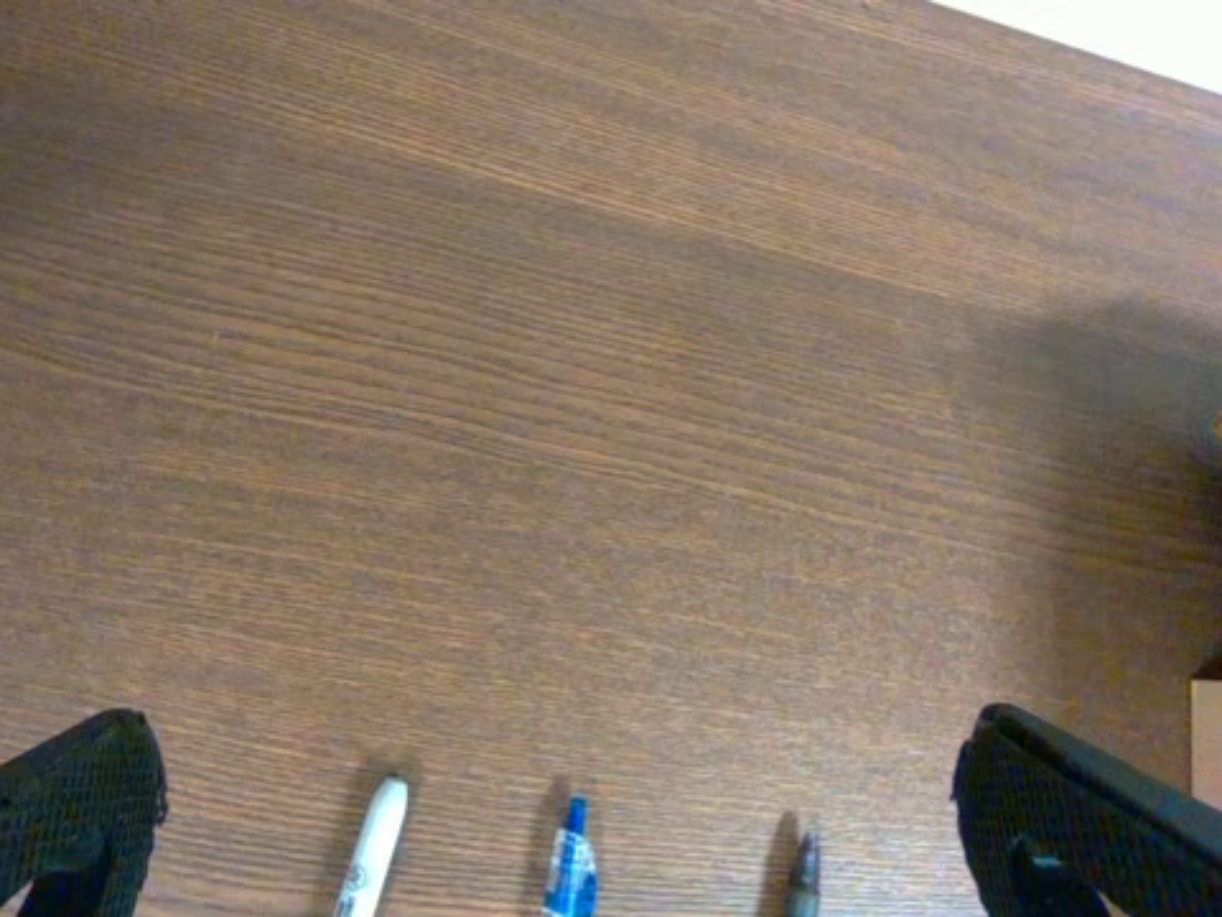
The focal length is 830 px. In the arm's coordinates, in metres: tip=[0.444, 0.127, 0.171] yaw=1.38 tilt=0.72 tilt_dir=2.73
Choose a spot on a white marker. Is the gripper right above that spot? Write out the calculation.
White marker: pixel (385, 813)
Going straight down, the gripper lands at: (459, 695)
Gap right in the picture ≈ -0.021 m
Gap up in the picture ≈ -0.035 m
Picture right, in the arm's axes = (cos(yaw), sin(yaw)) = (cos(1.38), sin(1.38)) = (0.190, 0.982)
Picture up, in the arm's axes = (-sin(yaw), cos(yaw)) = (-0.982, 0.190)
Move = gap right * picture right + gap up * picture up = -0.021 * (0.190, 0.982) + (-0.035) * (-0.982, 0.190) = (0.030, -0.027) m
New position = tip + move = (0.444, 0.127) + (0.030, -0.027) = (0.474, 0.100) m
Distance to move = sqrt(0.030^2 + (-0.027)^2) = 0.040 m
Lined up (within 0.02 m)? 0.040 >= 0.02, so no
